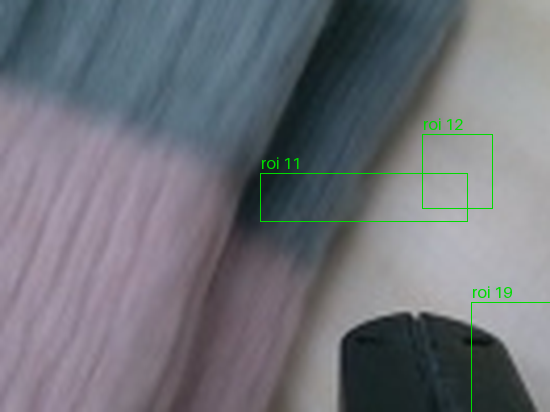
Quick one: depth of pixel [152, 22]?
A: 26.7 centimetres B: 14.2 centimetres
B
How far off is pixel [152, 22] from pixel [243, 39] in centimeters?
1.4 centimetres.
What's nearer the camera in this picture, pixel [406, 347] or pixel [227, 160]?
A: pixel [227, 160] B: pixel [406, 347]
B
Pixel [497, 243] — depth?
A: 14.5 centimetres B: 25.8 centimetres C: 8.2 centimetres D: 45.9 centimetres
A
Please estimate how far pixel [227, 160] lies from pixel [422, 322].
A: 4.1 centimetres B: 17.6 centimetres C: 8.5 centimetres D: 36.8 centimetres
A
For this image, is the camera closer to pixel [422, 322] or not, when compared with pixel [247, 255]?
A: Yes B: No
A
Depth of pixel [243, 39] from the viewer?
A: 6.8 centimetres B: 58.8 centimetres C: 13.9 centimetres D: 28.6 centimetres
C
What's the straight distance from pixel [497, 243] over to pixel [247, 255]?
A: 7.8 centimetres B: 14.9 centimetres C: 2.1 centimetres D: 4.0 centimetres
D
